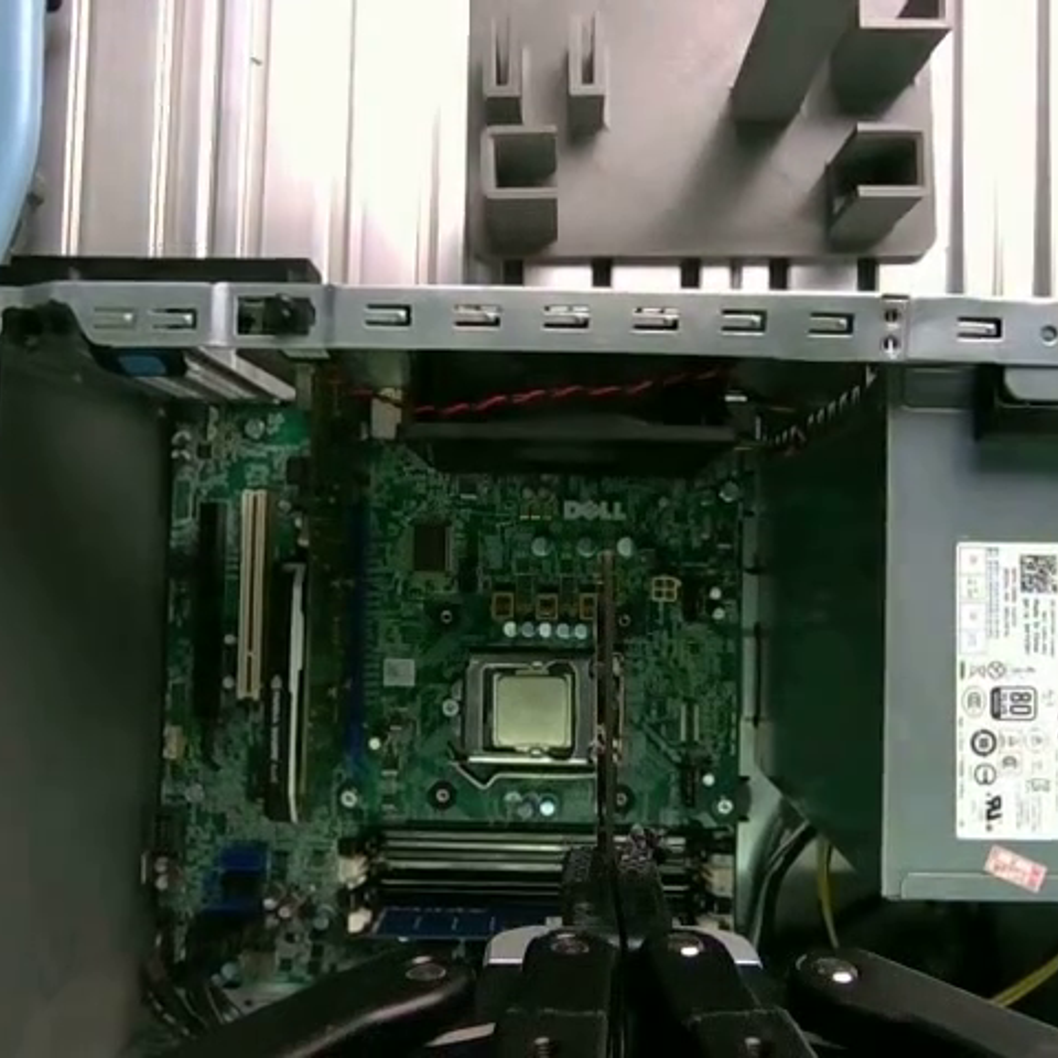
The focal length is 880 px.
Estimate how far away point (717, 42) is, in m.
0.386
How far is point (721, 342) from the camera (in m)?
0.217
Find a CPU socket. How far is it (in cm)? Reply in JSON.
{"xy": [530, 704], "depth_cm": 36.4}
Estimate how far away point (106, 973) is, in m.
0.326
